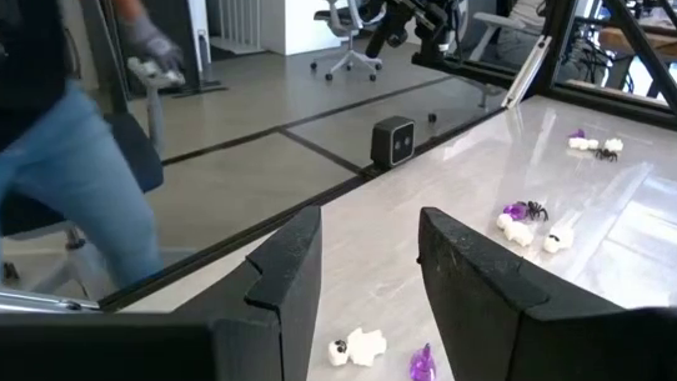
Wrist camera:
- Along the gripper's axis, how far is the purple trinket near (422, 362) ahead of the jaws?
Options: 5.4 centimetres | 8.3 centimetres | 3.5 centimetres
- 8.3 centimetres
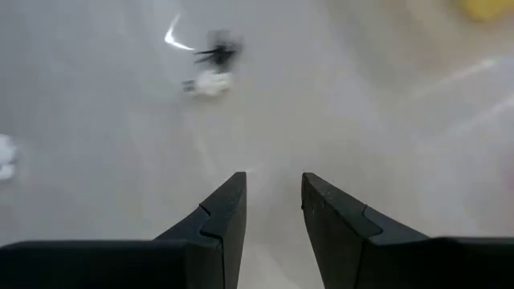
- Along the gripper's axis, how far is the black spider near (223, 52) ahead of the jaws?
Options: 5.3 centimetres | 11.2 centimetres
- 11.2 centimetres
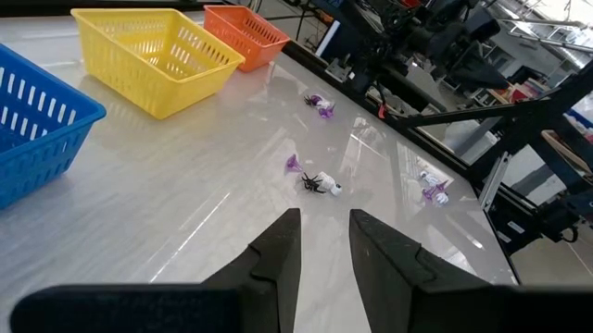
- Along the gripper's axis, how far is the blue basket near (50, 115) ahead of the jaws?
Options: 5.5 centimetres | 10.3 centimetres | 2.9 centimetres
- 10.3 centimetres
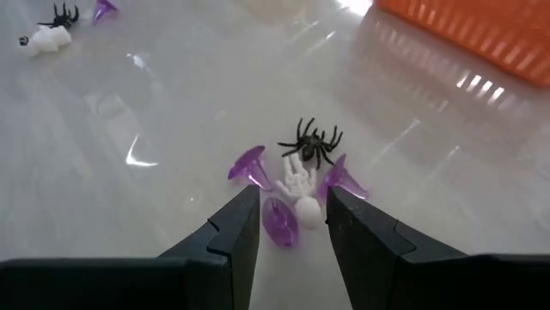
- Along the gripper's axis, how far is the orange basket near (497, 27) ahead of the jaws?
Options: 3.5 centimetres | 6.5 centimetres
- 6.5 centimetres
